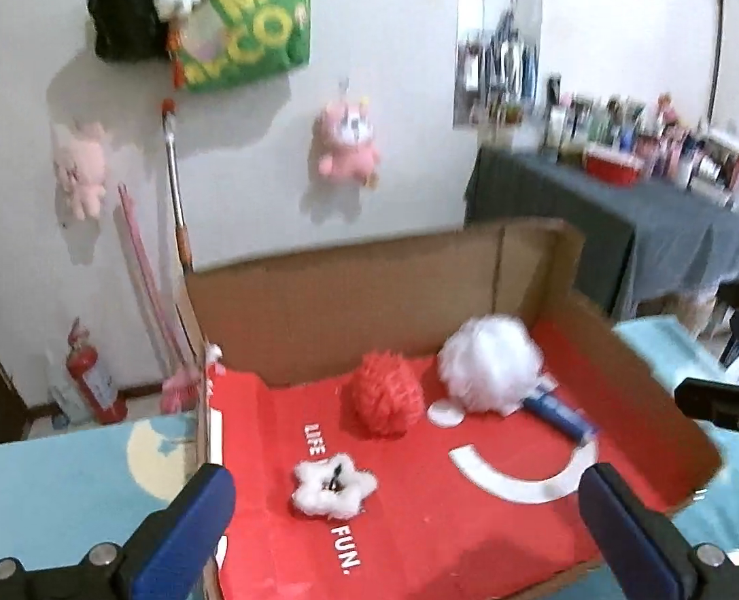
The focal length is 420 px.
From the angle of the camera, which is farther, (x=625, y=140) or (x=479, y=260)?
(x=625, y=140)

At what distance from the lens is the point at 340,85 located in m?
1.064

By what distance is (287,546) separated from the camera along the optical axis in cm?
25.0

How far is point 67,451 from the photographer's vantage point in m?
0.330

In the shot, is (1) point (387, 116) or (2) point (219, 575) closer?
(2) point (219, 575)

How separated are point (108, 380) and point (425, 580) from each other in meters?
1.427

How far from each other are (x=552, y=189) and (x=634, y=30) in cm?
94.3

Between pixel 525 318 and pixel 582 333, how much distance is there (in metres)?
0.073

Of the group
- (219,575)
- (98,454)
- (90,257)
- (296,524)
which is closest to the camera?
(219,575)

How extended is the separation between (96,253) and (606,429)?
1.344m

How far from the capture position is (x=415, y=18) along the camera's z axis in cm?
99.5

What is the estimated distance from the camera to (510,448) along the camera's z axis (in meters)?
0.322

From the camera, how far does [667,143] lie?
1079 millimetres

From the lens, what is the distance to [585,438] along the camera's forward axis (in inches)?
12.17

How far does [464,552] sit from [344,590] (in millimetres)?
88

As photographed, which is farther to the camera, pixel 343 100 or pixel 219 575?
pixel 343 100

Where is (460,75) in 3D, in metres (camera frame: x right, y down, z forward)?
(0.258, -0.691, 1.115)

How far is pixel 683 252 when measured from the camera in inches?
29.78

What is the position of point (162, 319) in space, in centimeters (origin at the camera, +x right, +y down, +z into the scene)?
(-68.1, 4.9, 124.8)

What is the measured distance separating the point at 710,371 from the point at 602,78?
1.276m

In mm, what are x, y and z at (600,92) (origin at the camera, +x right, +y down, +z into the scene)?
(810, -786, 1215)

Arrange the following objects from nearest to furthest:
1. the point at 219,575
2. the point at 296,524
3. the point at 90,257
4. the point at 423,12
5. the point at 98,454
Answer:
the point at 219,575, the point at 296,524, the point at 98,454, the point at 423,12, the point at 90,257

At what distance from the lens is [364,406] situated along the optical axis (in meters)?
0.328
